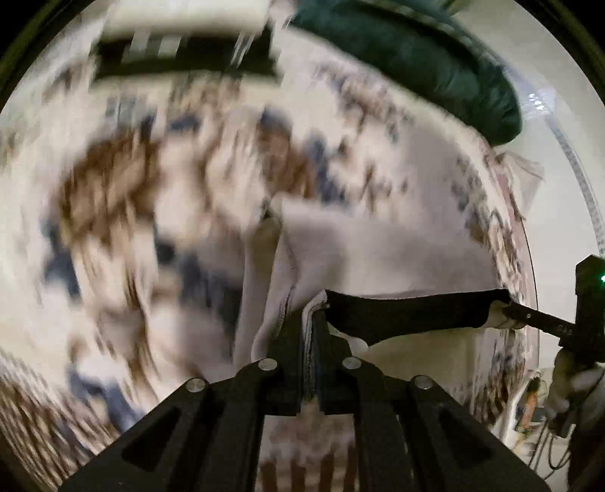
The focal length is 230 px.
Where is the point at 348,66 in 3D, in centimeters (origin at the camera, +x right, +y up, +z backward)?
(9.5, 40.1, -35.6)

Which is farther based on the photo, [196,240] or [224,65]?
[224,65]

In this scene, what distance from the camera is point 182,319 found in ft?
0.563

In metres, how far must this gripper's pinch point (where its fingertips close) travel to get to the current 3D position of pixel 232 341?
0.084

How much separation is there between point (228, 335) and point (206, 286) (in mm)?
46

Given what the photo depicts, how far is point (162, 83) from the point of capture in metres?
0.227

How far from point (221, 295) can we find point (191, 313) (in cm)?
3.1

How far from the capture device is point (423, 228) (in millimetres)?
285

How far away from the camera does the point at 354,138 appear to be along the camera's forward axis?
0.292m

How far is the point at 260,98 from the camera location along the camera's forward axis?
10.46 inches

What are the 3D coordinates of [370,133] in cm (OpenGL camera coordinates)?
(10.2, 18.8, -30.6)

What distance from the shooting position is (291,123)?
0.876 ft

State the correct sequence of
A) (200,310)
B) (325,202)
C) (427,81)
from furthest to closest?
(427,81), (325,202), (200,310)

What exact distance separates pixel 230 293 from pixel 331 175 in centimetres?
17.5

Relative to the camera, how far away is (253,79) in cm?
27.4

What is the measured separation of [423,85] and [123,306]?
27.82 inches

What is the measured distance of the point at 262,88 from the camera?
273 millimetres

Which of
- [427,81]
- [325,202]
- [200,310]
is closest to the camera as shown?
[200,310]

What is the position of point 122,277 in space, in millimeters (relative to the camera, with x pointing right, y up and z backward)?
(-163, -18, -162)

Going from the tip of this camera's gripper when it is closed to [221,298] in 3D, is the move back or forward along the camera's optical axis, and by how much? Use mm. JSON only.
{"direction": "forward", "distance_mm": 56}

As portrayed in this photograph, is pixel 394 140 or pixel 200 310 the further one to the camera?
pixel 394 140

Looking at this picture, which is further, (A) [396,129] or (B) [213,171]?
(A) [396,129]

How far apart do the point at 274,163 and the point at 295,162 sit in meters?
0.025

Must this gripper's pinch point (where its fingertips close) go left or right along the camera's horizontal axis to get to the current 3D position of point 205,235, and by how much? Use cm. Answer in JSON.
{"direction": "left", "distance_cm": 8.8}

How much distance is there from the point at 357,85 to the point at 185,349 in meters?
0.481

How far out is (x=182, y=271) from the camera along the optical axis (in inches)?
7.18

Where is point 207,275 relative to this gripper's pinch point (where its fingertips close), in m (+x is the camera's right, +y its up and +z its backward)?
(-0.083, 0.020, -0.058)
